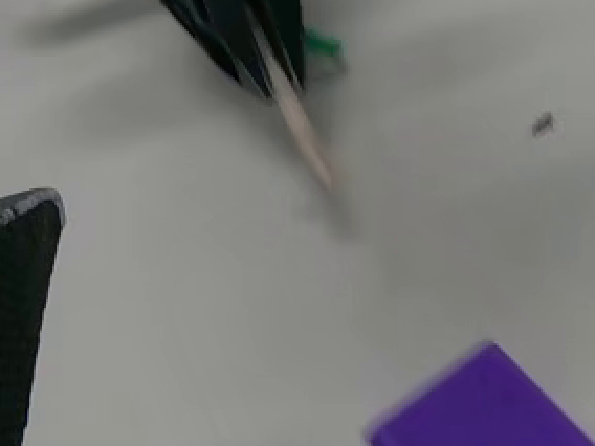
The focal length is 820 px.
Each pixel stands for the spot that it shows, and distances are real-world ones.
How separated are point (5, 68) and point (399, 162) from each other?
0.124 m

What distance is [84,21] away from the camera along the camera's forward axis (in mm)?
250

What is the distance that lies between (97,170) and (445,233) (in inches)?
3.59

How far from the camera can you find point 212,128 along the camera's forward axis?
0.714 ft

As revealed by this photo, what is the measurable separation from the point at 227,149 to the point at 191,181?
0.013 meters

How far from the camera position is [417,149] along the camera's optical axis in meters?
0.205

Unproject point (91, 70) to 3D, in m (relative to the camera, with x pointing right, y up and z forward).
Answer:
(-0.061, 0.045, 0.237)

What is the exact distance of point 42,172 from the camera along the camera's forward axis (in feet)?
0.712

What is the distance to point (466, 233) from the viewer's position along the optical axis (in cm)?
19.0

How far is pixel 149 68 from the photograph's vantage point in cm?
23.4

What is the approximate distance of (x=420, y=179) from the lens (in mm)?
200

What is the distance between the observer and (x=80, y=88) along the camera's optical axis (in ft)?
0.767

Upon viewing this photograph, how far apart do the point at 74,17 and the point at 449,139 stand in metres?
0.125

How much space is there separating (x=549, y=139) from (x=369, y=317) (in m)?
0.065

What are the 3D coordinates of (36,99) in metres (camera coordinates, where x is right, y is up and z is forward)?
(-0.076, 0.036, 0.233)

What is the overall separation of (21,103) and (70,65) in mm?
18

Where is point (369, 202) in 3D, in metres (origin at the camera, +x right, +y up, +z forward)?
(0.017, 0.005, 0.198)

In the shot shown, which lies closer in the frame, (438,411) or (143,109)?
(438,411)

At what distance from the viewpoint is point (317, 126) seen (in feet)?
0.699
